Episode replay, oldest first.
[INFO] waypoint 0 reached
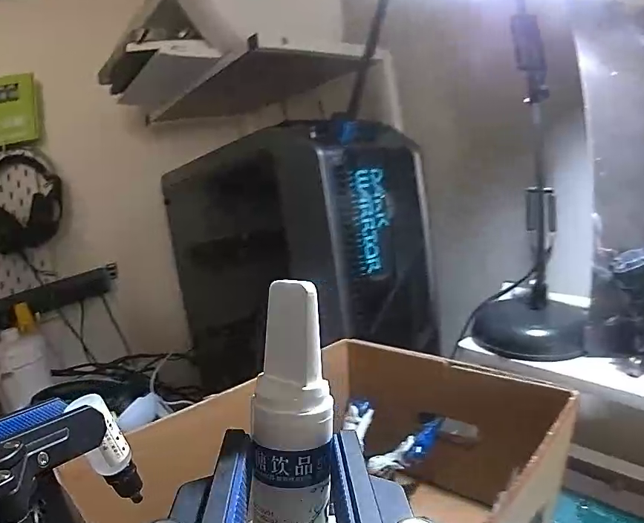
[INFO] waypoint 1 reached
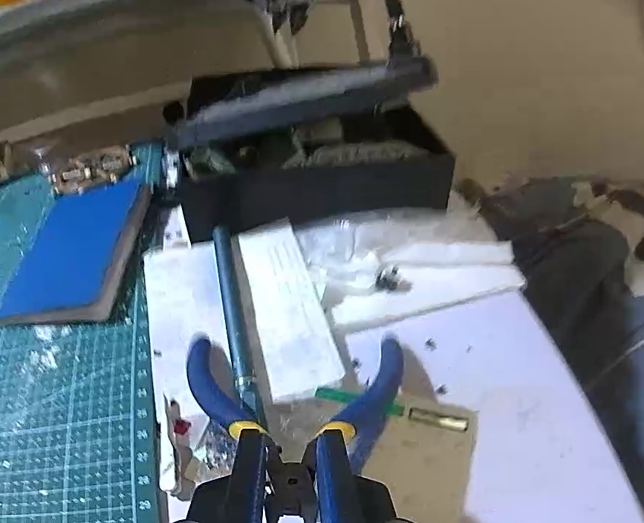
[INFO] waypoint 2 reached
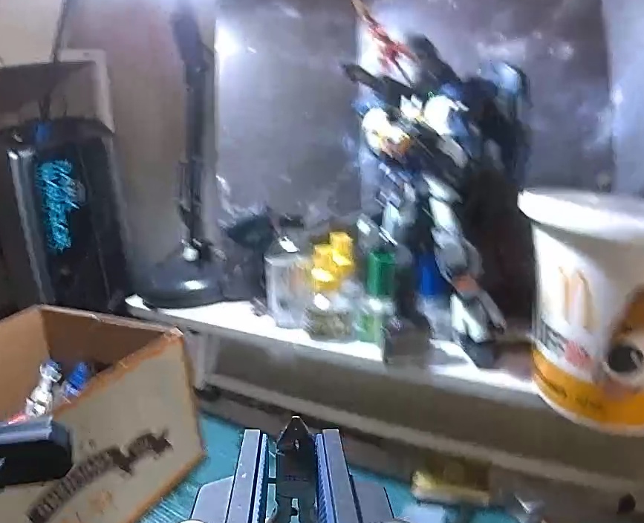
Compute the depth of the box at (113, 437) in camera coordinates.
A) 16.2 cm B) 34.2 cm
B
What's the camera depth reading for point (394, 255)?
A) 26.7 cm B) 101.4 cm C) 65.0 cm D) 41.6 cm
D
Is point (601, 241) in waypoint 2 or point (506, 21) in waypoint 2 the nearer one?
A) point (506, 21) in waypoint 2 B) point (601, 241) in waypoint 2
B
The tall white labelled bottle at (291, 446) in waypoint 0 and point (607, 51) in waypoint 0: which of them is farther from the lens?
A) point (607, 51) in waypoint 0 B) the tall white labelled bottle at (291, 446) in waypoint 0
A
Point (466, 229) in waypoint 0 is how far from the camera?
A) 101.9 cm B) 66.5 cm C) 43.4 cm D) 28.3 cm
B
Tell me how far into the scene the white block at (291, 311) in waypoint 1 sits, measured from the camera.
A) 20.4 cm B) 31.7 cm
A
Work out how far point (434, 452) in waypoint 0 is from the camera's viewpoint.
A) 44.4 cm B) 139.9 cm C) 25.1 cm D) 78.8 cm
A
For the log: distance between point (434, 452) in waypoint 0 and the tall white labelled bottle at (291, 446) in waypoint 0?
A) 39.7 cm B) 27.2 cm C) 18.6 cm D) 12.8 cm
A
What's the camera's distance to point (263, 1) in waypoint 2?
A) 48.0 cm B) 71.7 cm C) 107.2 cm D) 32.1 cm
A
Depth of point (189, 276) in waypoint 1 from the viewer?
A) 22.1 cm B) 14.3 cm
A
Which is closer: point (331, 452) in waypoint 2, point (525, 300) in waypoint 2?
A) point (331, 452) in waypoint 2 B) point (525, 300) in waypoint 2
A
